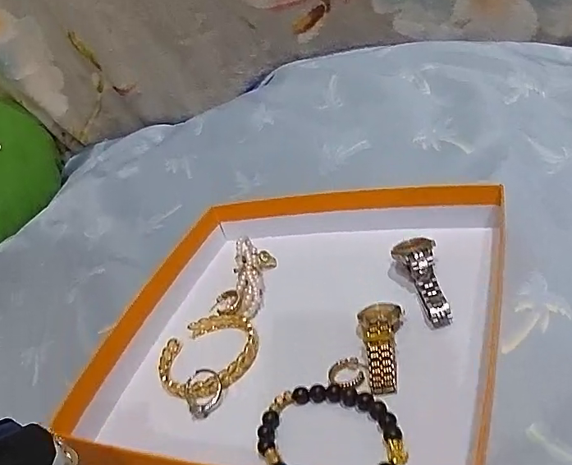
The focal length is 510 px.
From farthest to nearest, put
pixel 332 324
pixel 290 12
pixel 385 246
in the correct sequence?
pixel 290 12 → pixel 385 246 → pixel 332 324

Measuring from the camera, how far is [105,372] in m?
0.268

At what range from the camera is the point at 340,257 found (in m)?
0.322

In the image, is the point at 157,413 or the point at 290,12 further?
the point at 290,12

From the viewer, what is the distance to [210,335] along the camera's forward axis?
0.297 m

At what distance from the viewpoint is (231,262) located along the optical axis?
359 millimetres

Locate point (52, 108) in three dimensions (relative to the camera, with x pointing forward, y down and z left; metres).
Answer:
(0.671, -0.194, 0.335)

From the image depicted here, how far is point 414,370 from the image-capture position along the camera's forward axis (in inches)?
8.84

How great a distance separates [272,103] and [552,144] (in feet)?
0.958

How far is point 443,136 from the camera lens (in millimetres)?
403

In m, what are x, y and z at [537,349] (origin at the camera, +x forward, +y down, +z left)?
(0.212, 0.051, -0.117)

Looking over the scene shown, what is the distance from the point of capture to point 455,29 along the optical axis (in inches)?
19.25

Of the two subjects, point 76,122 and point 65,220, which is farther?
point 76,122

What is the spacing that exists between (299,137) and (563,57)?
26.7cm

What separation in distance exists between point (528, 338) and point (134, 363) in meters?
0.220

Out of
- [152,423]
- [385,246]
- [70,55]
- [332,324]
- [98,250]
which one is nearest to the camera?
[152,423]

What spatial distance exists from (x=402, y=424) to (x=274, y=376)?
0.245 ft

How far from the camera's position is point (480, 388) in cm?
20.3

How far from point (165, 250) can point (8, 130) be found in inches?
17.16

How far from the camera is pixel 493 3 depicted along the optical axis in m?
0.453

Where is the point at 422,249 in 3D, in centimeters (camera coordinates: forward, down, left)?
(26.9, 0.8, -7.3)

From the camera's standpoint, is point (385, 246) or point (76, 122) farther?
point (76, 122)

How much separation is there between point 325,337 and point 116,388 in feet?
0.406
